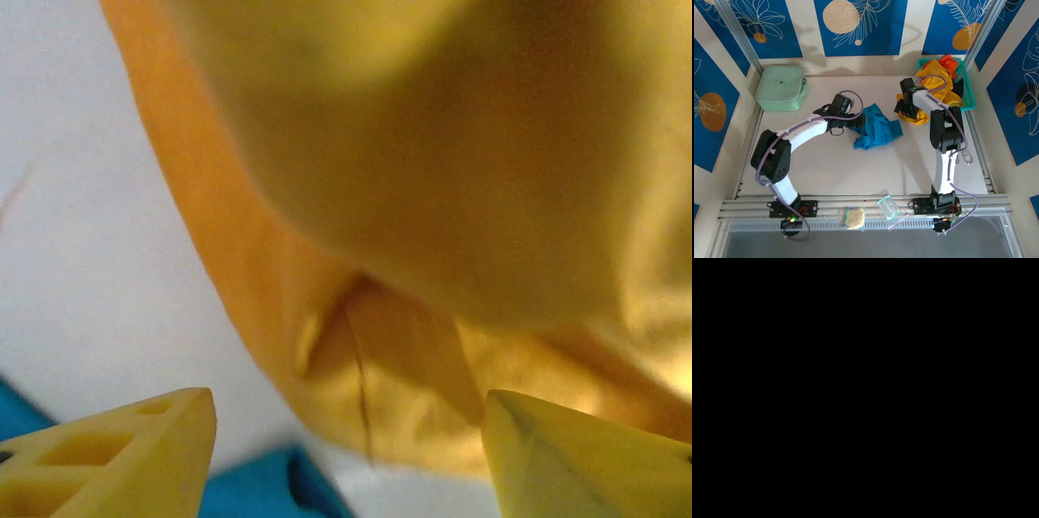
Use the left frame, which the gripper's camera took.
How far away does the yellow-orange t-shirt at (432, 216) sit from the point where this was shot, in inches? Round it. 4in
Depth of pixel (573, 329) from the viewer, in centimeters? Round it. 11cm
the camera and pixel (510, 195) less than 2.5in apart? no
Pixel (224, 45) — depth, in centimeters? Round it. 10cm
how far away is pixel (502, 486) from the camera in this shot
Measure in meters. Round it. 0.08m
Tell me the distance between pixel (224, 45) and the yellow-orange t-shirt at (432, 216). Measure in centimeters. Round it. 6cm
